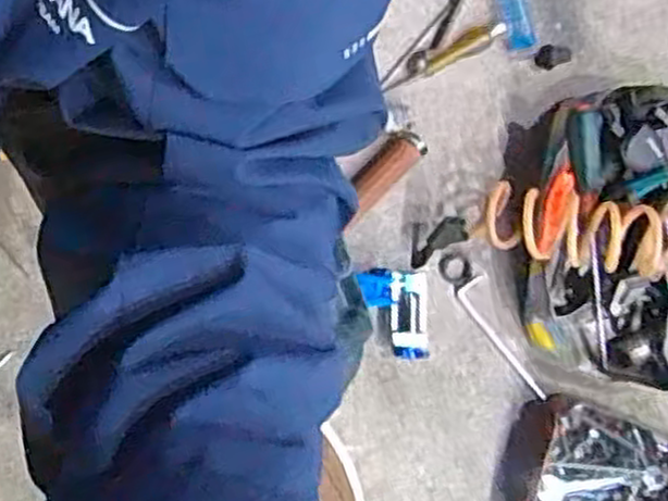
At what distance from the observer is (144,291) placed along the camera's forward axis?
25.8 centimetres

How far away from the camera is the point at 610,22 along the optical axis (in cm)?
99.1

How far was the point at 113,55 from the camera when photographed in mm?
273

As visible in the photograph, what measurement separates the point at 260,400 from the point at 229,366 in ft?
0.043

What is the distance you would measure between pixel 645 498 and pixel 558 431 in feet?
0.345

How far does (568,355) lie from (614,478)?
0.420 ft

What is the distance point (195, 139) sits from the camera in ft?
0.970

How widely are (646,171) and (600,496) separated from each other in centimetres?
34.1

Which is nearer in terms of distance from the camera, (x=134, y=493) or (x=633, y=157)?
(x=134, y=493)

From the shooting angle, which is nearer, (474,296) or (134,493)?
(134,493)

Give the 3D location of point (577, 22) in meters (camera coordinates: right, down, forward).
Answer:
(0.279, -0.270, 0.974)

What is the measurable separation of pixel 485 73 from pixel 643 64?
175 millimetres

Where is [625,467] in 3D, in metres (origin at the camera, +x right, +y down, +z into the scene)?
(0.288, 0.214, 0.917)

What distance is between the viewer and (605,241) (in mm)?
888

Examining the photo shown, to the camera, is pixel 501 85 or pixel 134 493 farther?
pixel 501 85

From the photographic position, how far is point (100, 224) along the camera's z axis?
31.3 cm

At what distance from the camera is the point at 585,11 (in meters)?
0.982

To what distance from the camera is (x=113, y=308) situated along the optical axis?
0.837 feet

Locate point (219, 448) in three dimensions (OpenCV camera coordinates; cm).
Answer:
(-3.2, 5.2, 22.2)

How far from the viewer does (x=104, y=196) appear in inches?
12.37

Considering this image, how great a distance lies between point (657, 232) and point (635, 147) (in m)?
0.110
